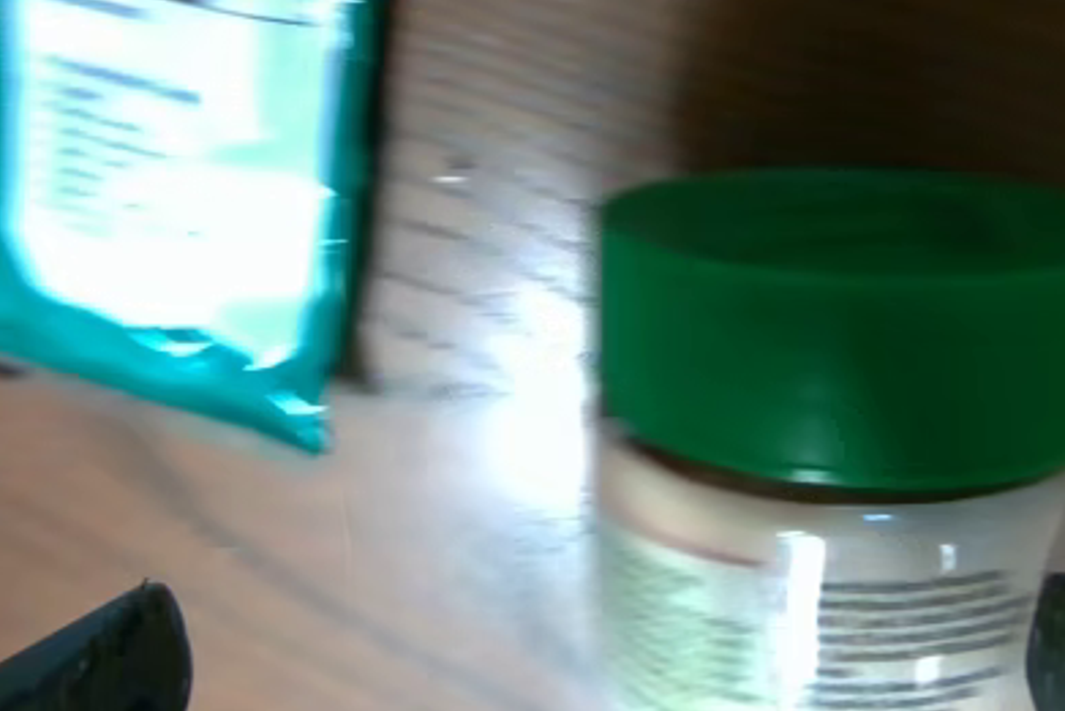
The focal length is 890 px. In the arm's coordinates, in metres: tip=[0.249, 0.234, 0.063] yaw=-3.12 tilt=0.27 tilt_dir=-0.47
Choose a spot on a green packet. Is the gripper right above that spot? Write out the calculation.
Green packet: pixel (61, 42)
Going straight down, the gripper lands at: (692, 408)
Gap right in the image ≈ -0.108 m
Gap up in the image ≈ 0.064 m
Image right, in the arm's axes = (cos(yaw), sin(yaw)) = (cos(-3.12), sin(-3.12)) = (-1.000, -0.022)
Image up, in the arm's axes = (-sin(yaw), cos(yaw)) = (0.022, -1.000)
Move = gap right · image right + gap up · image up = -0.108 · (-1.000, -0.022) + 0.064 · (0.022, -1.000) = (0.109, -0.062) m
New position = tip + move = (0.249, 0.234) + (0.109, -0.062) = (0.358, 0.172) m
Distance to move = √(0.109² + (-0.062)²) = 0.125 m
Lined up (within 0.02 m)? 0.125 ≥ 0.02, so no
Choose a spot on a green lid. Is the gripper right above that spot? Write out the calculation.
Green lid: pixel (864, 317)
Going straight down, the gripper lands at: (692, 408)
Gap right in the image ≈ 0.026 m
Gap up in the image ≈ 0.035 m
Image right, in the arm's axes = (cos(yaw), sin(yaw)) = (cos(-3.12), sin(-3.12)) = (-1.000, -0.022)
Image up, in the arm's axes = (-sin(yaw), cos(yaw)) = (0.022, -1.000)
Move = gap right · image right + gap up · image up = 0.026 · (-1.000, -0.022) + 0.035 · (0.022, -1.000) = (-0.025, -0.036) m
New position = tip + move = (0.249, 0.234) + (-0.025, -0.036) = (0.224, 0.198) m
Distance to move = √((-0.025)² + (-0.036)²) = 0.044 m
Lined up (within 0.02 m)? 0.044 ≥ 0.02, so no
